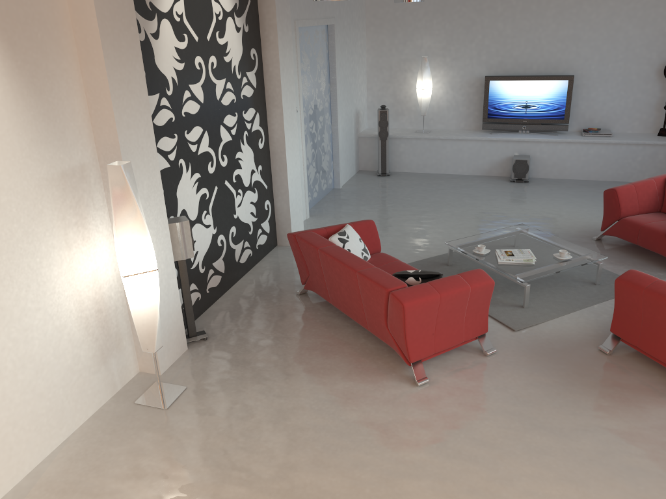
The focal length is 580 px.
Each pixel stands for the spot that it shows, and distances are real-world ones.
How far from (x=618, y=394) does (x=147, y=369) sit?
3.55 meters

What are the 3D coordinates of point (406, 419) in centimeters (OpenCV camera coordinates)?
(50, 117, 397)

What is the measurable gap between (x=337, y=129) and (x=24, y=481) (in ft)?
21.7

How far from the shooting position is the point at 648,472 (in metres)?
3.43

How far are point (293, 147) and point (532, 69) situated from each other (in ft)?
15.9

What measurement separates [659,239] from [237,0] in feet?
16.1

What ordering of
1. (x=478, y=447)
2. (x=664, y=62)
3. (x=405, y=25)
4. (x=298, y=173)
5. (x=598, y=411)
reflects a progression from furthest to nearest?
(x=405, y=25)
(x=664, y=62)
(x=298, y=173)
(x=598, y=411)
(x=478, y=447)

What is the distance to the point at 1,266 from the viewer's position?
10.9 feet

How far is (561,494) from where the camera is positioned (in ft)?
10.8

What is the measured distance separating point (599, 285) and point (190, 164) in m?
4.10

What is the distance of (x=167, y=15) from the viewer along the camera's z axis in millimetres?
4597

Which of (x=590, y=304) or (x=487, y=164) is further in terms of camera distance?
(x=487, y=164)

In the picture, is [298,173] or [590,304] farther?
[298,173]

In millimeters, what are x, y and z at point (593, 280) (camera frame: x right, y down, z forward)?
(2632, 312, 5828)

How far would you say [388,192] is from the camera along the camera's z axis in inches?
353

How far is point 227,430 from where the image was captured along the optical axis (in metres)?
3.94

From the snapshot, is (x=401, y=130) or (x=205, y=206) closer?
(x=205, y=206)

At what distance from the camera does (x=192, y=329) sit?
16.4 ft

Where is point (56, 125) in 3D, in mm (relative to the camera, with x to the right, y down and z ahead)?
(-1729, -776, 3611)

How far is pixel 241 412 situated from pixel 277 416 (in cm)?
26

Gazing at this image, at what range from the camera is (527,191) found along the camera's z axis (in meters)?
8.72

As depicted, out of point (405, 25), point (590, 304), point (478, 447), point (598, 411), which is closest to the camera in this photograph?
point (478, 447)

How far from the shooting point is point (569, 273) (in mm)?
5999
